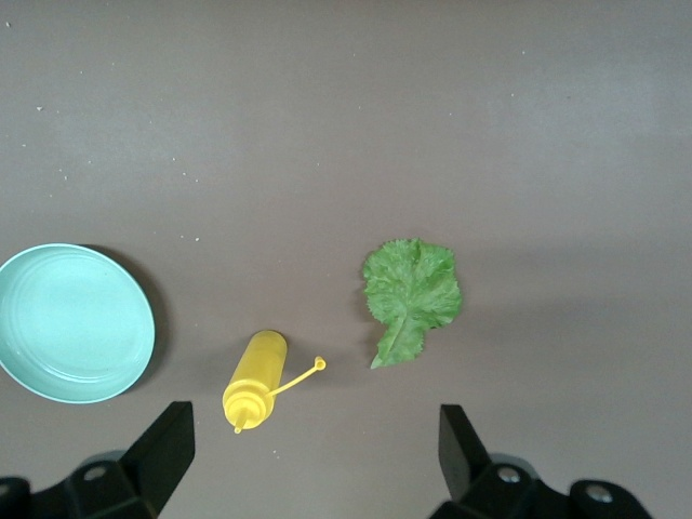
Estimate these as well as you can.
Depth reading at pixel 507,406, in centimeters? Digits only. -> 54
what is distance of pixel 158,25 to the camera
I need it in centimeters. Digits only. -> 45
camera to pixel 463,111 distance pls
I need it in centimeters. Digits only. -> 47
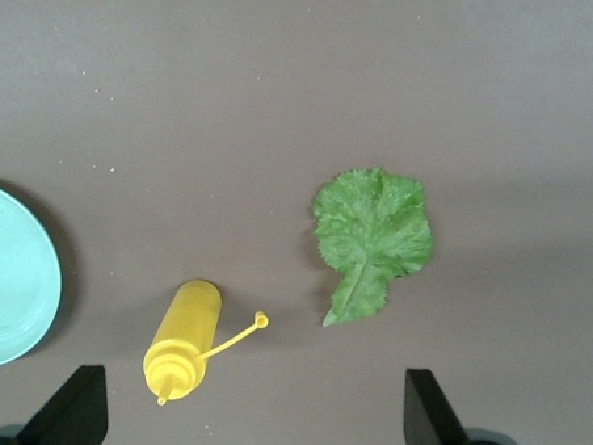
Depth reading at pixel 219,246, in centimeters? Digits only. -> 52
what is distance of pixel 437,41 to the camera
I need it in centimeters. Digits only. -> 47
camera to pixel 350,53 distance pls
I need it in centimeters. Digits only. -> 47
